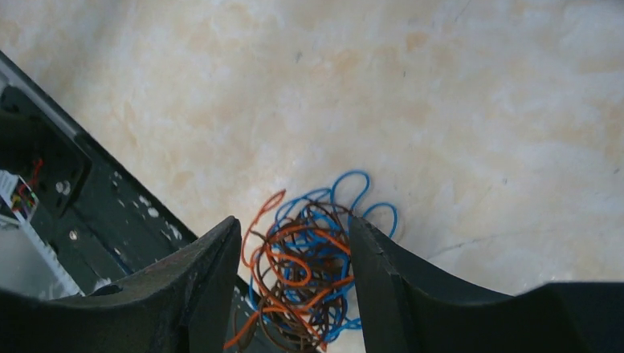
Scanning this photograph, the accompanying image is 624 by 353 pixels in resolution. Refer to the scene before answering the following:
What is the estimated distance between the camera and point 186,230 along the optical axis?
0.291 metres

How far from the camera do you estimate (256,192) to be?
0.872ft

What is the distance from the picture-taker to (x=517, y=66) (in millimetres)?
202

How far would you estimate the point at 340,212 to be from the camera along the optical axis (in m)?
0.236

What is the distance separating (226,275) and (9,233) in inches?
16.40

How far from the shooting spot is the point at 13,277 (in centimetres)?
37.4

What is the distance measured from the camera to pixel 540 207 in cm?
19.1

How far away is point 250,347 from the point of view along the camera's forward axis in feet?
0.829

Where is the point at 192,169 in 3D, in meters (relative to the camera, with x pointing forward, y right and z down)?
(0.294, -0.102, -0.006)

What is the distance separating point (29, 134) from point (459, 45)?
16.41 inches

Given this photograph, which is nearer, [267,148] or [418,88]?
[418,88]

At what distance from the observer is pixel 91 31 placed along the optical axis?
0.371 m

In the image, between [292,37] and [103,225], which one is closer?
[292,37]

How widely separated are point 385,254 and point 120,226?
0.299 meters

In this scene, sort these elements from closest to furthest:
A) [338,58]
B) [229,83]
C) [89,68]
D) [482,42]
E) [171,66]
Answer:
[482,42], [338,58], [229,83], [171,66], [89,68]

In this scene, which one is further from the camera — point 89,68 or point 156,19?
point 89,68

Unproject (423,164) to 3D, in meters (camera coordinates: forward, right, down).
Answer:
(0.218, 0.070, -0.008)

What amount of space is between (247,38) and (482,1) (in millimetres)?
173

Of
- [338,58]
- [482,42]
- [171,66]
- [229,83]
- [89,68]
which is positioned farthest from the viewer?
[89,68]

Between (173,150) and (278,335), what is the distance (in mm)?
179

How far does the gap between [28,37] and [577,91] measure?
1.856 ft

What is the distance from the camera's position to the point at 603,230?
17.9 centimetres

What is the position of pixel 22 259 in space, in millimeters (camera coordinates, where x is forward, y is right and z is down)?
(372, -318, 91)
